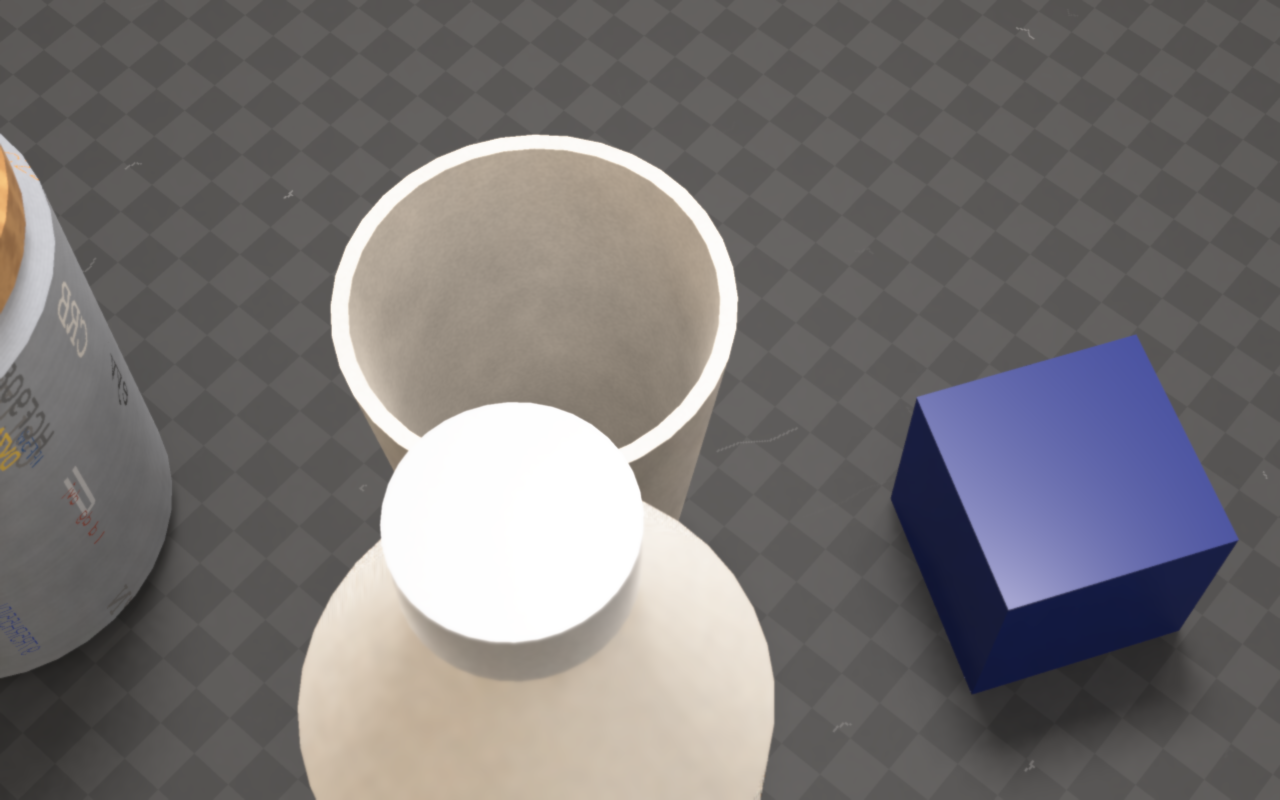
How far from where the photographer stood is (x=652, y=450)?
0.34m

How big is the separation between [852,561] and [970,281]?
0.08 m

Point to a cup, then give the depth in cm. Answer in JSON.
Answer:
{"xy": [541, 302], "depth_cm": 40.7}

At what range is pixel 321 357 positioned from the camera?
1.522 ft

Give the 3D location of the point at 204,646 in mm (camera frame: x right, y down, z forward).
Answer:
(-95, 54, 430)

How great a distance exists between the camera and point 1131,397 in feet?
1.32

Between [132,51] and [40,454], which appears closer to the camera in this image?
[40,454]

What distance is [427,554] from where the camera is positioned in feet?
0.74

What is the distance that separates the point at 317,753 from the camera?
0.27m

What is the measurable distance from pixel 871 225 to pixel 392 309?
0.15 m

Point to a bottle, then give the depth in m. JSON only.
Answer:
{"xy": [533, 635], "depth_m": 0.220}

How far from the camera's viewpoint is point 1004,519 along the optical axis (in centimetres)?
39.1

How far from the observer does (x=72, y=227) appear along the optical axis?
481mm

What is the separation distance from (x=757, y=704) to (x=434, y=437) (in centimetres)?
7.0

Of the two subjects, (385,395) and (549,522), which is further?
(385,395)

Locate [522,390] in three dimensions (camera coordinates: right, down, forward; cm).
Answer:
(-2.6, -0.2, 43.2)

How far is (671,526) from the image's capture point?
28.4cm

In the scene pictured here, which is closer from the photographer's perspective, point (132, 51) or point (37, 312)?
point (37, 312)

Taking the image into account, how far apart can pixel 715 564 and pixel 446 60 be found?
25.4cm
